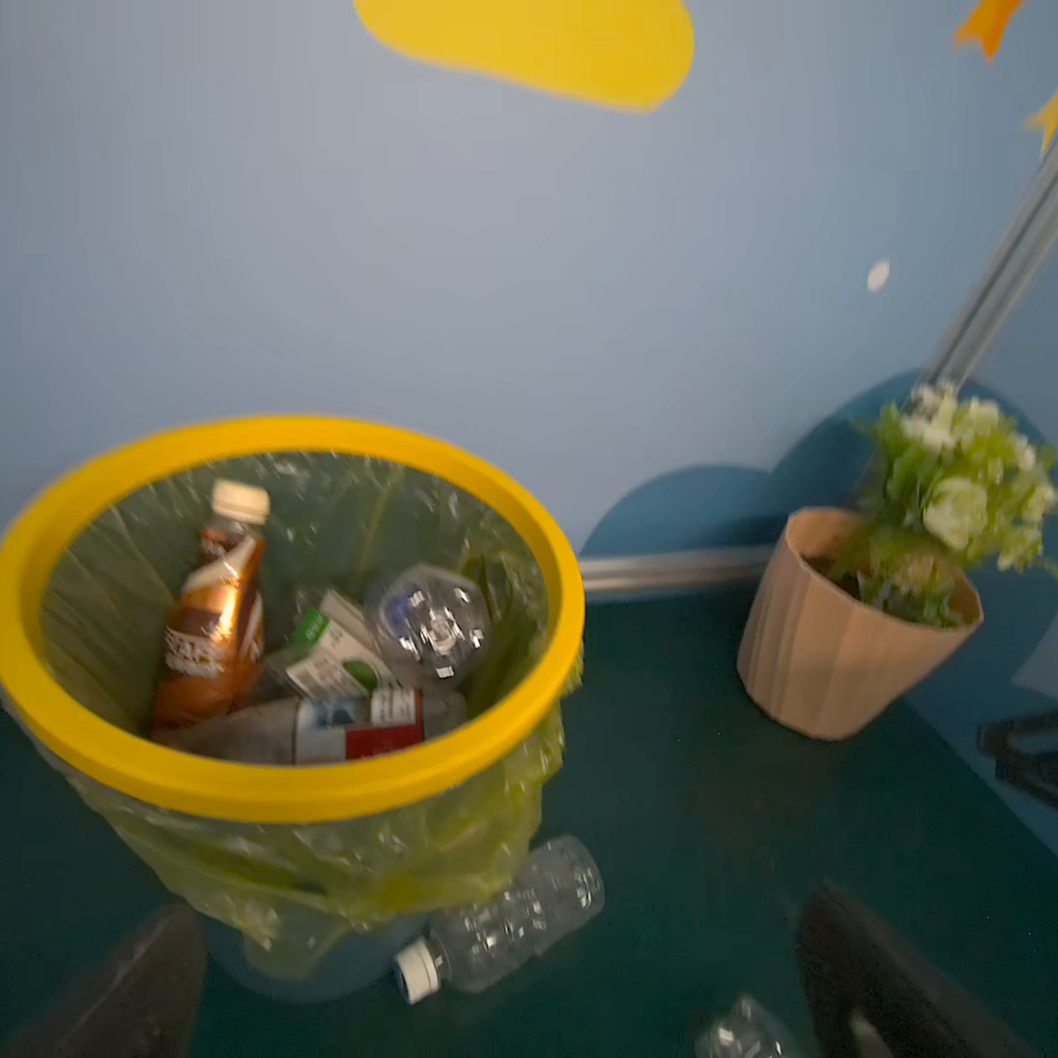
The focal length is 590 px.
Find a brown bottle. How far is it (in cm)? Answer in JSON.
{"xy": [216, 626], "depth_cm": 32.6}
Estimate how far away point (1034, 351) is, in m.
0.613
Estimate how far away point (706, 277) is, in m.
0.536
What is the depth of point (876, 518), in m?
0.608
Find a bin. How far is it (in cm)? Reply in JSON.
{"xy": [304, 853], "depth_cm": 23.5}
